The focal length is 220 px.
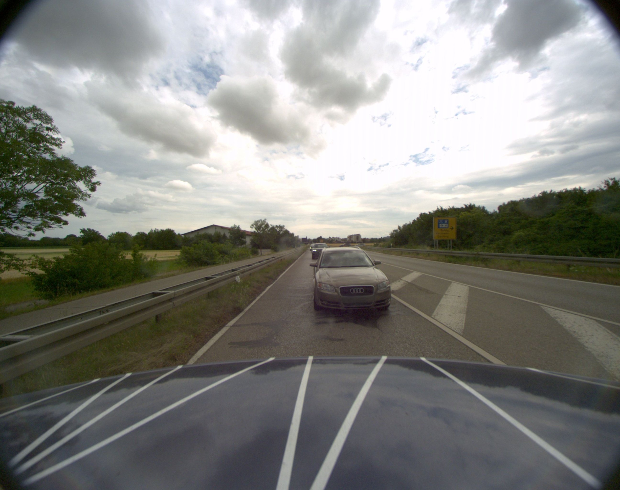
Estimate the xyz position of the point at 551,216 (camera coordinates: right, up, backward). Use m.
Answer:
(23.02, 2.95, -20.82)

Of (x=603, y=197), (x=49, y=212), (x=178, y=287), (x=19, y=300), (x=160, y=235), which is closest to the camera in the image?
(x=49, y=212)

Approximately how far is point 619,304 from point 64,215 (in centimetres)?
1533

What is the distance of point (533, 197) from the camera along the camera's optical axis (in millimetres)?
24342

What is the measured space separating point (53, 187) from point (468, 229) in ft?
115

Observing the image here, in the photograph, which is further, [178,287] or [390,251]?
[390,251]

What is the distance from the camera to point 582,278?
24.9ft

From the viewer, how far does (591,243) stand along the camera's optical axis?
1488 centimetres

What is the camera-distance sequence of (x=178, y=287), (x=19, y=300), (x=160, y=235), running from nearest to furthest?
(x=178, y=287), (x=19, y=300), (x=160, y=235)

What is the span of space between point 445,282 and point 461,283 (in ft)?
1.67

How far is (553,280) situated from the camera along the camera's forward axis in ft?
26.9

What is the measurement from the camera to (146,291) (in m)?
8.92

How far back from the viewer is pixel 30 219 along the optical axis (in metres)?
6.30

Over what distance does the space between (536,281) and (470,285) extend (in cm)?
268

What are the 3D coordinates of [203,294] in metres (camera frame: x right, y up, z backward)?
(-2.54, -1.12, -5.14)

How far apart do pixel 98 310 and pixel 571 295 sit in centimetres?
1338

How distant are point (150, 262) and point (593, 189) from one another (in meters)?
37.8

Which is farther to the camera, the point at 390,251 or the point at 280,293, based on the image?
the point at 390,251

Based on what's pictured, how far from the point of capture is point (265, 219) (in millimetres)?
39328

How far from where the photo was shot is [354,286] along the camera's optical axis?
14.9ft

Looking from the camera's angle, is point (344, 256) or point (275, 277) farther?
point (275, 277)

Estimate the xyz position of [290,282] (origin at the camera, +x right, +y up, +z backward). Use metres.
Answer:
(-0.94, -1.59, -9.81)

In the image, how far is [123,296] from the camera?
26.4 feet
